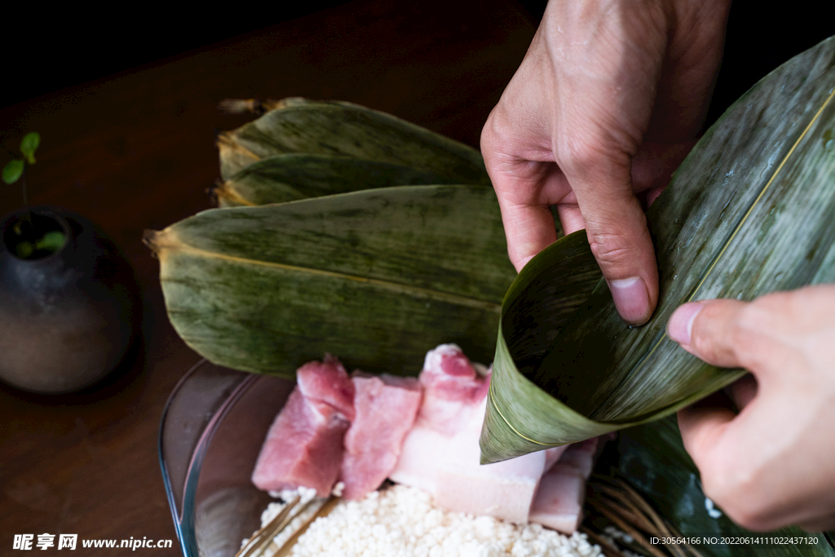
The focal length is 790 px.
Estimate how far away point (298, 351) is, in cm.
39.8
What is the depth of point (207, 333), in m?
0.383
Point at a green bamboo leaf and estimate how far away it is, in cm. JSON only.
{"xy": [339, 278], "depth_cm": 37.6}
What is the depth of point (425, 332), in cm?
39.3
